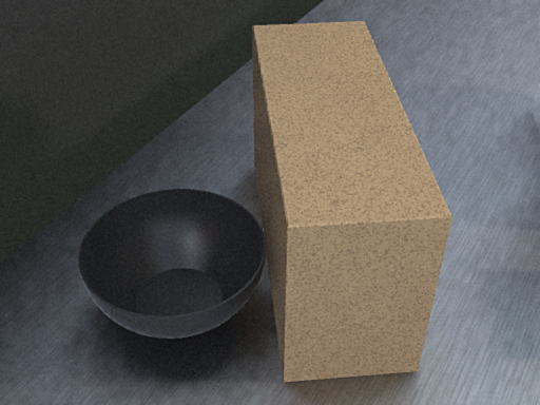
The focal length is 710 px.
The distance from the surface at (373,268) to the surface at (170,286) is 0.173 meters.
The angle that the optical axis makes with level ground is 40 degrees.
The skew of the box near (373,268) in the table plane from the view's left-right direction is 84 degrees.
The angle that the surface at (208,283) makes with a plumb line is 89 degrees.
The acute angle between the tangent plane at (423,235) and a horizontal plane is 90 degrees.
